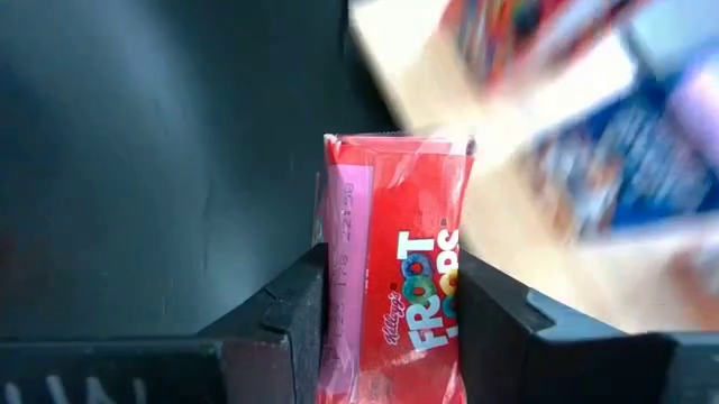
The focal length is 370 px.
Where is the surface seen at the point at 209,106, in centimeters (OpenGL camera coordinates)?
(-12.1, 7.7, -29.8)

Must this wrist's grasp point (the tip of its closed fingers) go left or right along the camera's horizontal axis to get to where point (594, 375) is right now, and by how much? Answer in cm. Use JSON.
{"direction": "right", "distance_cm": 1.9}

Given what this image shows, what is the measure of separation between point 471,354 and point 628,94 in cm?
15.9

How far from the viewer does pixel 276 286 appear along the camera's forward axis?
7.6cm

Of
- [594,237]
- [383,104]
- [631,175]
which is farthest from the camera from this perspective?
[383,104]

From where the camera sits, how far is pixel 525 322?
62mm

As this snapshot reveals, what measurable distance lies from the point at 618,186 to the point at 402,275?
17.2cm

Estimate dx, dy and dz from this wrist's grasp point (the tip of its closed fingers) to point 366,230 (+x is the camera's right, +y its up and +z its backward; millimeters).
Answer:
(-8, 12, 25)

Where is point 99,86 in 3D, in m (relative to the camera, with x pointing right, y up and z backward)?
(-0.208, 0.091, -0.291)

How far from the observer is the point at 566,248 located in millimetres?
259

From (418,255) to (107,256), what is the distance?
0.885 feet

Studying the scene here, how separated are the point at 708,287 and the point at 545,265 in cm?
10.4

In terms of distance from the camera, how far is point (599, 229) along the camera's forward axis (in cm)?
21.9

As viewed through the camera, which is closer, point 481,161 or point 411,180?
point 411,180

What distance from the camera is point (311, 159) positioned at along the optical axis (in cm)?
29.9

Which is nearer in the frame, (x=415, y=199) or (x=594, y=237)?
(x=415, y=199)

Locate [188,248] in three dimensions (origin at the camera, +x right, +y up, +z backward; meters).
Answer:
(-0.127, -0.036, -0.274)

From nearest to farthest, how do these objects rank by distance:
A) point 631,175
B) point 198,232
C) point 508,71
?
point 631,175 → point 508,71 → point 198,232

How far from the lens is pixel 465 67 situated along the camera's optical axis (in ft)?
0.906

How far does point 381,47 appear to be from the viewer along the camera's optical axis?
27.7cm

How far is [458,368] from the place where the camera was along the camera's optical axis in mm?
88

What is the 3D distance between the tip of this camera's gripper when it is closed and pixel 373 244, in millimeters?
27

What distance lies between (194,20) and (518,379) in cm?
35.4

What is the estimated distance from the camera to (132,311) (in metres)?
0.261

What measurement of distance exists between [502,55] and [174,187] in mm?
254

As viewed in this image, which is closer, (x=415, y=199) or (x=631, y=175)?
(x=415, y=199)

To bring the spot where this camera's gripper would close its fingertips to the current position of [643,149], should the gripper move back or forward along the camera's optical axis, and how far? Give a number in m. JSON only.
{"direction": "forward", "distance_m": 0.065}
